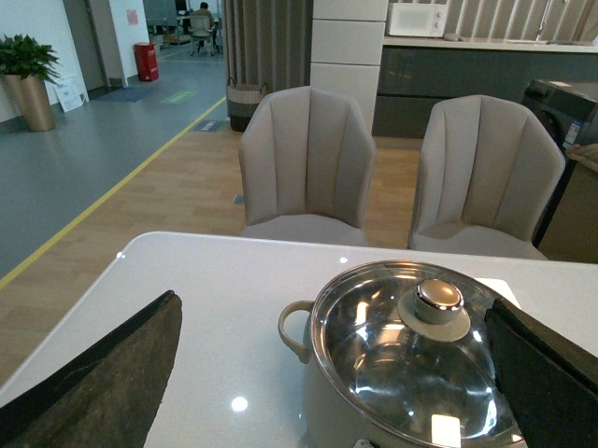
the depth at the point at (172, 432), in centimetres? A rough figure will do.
43
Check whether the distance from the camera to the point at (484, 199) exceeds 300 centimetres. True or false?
false
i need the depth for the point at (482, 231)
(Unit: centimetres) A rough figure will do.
140
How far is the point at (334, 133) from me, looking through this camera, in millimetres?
1329
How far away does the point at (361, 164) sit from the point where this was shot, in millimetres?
1289
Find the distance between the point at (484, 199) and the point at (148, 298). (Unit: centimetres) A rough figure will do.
124
